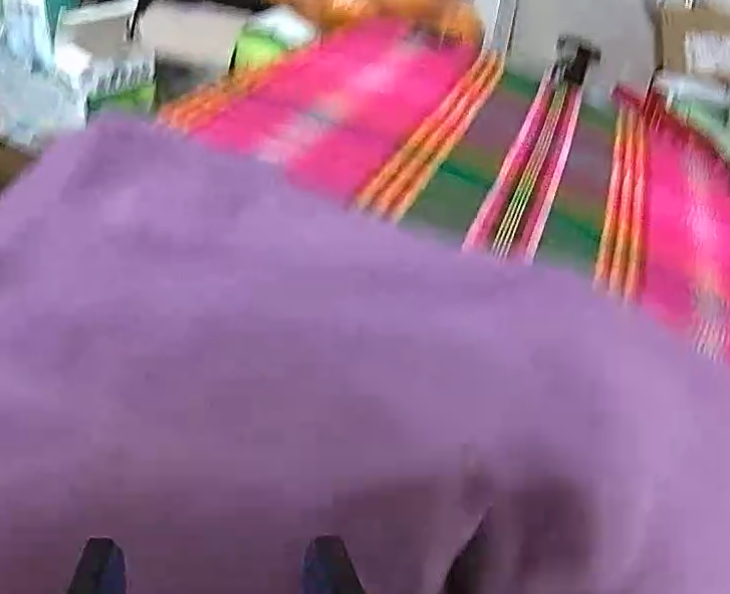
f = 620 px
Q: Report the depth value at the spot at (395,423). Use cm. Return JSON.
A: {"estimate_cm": 21.4}
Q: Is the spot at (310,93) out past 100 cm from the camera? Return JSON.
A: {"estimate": false}
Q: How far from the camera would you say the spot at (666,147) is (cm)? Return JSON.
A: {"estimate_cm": 50.2}
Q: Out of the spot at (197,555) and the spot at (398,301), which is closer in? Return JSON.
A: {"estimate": "spot at (197,555)"}
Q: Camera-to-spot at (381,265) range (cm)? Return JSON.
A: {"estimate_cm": 27.9}
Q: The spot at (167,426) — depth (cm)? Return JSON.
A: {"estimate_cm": 19.6}
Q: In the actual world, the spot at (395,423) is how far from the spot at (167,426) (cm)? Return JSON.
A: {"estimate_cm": 7.9}
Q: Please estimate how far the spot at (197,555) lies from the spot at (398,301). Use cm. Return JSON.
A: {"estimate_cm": 13.9}
